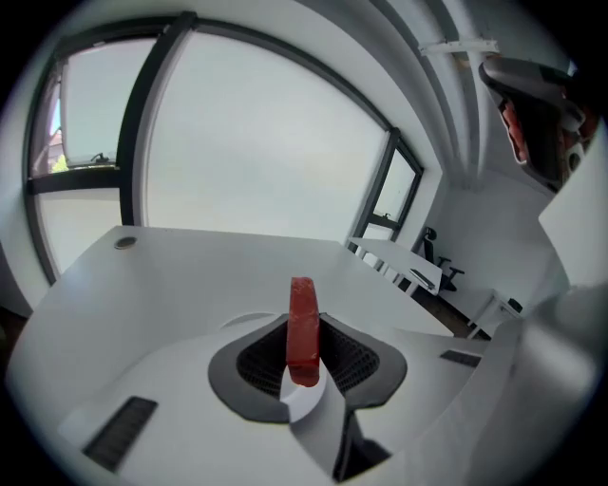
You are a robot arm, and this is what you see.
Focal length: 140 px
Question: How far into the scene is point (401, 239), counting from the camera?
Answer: ~1776 millimetres

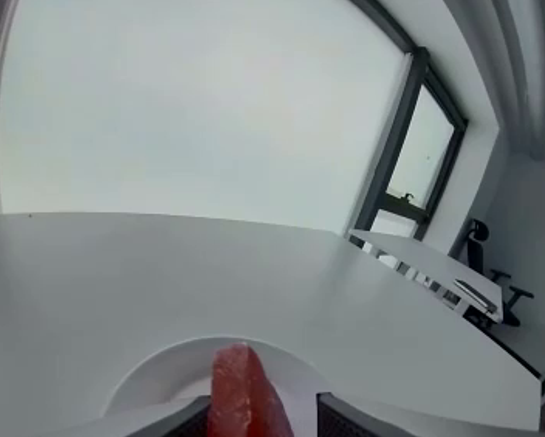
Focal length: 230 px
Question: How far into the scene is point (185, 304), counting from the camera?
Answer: ~232 millimetres

